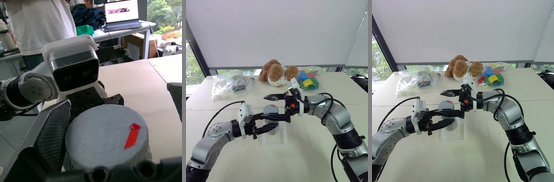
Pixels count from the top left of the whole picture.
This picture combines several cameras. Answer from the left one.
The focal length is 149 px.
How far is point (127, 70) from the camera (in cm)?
59.6
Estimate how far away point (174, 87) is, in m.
0.092
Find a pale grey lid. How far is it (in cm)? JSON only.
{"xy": [107, 138], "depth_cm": 8.1}
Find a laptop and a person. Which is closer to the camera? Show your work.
Laptop: at (120, 11), depth ≈ 138.7 cm
Person: at (42, 19), depth ≈ 91.6 cm
Comparison: 91.6 < 138.7
Closer to the camera: person
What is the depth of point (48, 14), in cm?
91.8
